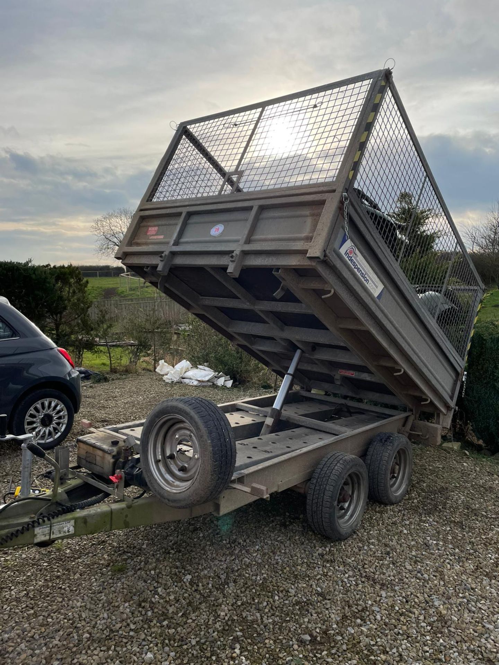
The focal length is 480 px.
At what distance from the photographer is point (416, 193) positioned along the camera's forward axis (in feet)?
14.3

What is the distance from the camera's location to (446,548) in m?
4.08

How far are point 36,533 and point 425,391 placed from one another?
12.5 ft

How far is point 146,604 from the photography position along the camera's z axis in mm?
3195

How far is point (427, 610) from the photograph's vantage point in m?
3.28

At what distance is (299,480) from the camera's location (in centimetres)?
390

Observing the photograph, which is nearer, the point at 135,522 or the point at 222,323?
the point at 135,522

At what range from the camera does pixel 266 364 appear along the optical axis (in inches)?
248

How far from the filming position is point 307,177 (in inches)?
144

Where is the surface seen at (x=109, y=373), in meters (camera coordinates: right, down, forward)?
(-3.39, 1.00, 11.63)

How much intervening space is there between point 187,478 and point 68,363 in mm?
3629

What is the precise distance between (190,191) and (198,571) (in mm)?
3245

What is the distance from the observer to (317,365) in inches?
223

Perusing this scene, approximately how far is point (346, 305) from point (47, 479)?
379 centimetres

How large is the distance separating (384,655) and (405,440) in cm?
231

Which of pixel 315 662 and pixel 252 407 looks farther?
pixel 252 407

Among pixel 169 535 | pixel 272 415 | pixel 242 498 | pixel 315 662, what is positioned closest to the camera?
pixel 315 662

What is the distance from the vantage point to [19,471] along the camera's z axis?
5.44 metres

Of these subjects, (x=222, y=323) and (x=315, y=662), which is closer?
(x=315, y=662)

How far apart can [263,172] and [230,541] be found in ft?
10.1

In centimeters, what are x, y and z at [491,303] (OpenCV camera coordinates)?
(682, -81, 1354)

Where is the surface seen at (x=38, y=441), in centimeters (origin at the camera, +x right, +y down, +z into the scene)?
(-258, 133, 589)

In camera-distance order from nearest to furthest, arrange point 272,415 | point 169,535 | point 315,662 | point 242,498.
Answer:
point 315,662
point 242,498
point 169,535
point 272,415
